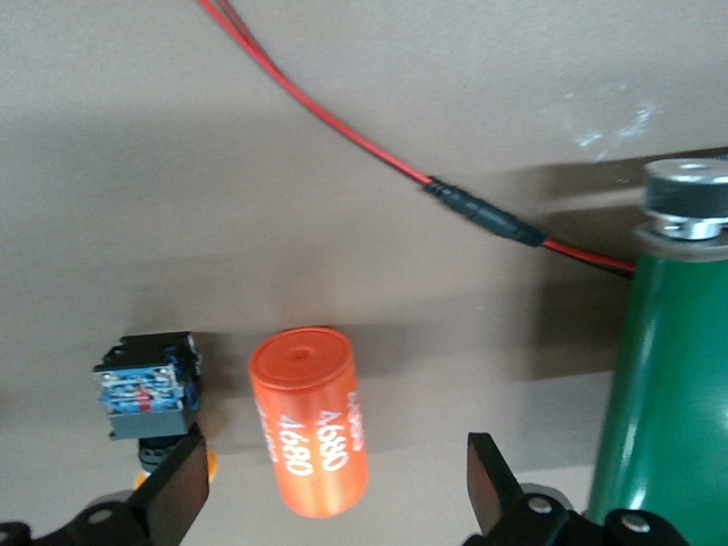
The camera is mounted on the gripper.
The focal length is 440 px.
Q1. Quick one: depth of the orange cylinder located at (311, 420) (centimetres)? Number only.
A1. 18.5

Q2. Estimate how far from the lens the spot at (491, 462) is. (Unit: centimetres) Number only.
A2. 12.7

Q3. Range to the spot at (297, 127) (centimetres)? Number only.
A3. 17.6

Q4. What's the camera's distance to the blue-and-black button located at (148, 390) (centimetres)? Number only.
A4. 19.1

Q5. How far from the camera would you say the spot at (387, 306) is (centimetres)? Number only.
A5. 21.5

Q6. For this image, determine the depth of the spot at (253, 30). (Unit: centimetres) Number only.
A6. 16.0

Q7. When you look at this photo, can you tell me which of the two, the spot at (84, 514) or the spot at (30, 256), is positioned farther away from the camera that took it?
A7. spot at (30, 256)

